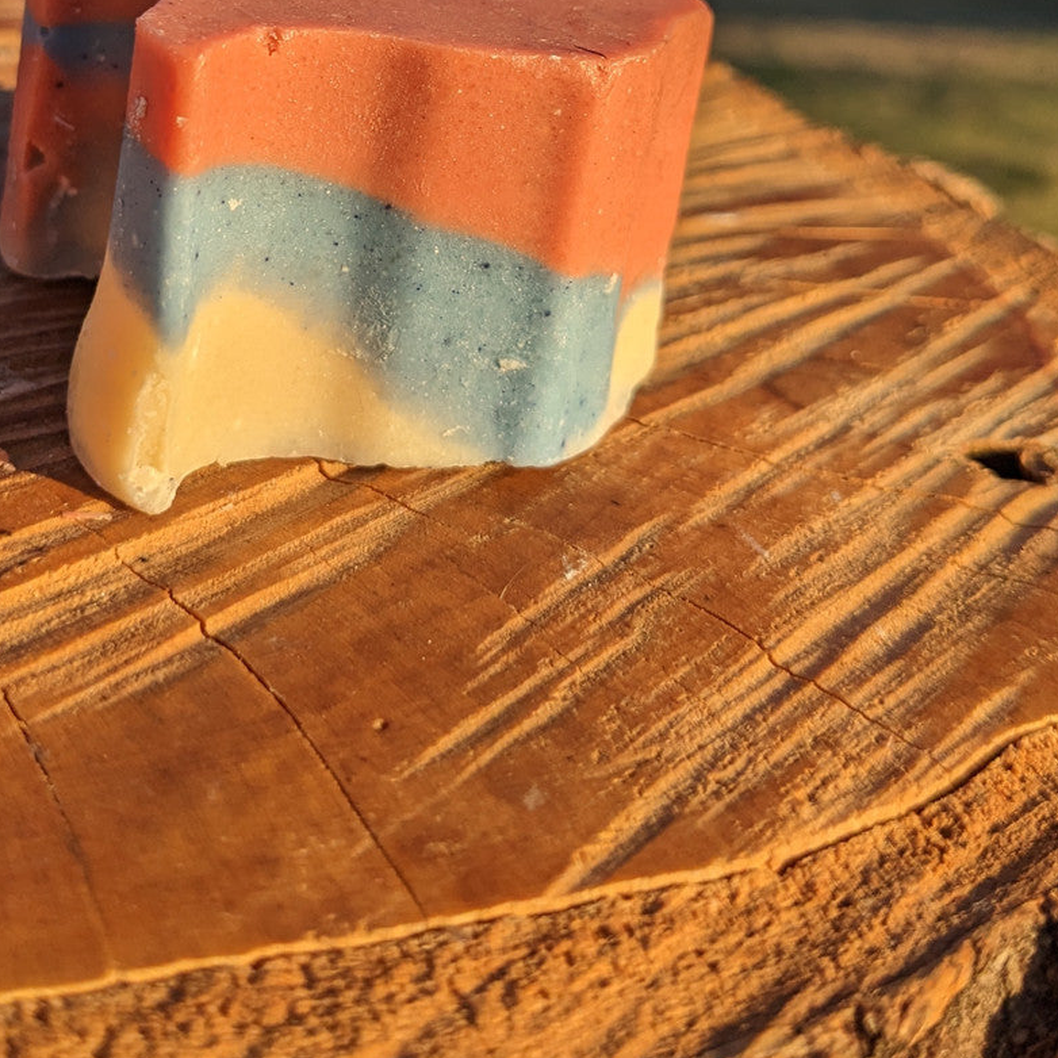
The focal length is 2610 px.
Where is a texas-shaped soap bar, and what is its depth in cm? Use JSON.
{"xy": [338, 165], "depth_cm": 24.7}
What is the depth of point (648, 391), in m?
0.275
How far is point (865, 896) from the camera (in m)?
0.206
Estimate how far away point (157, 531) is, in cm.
24.3
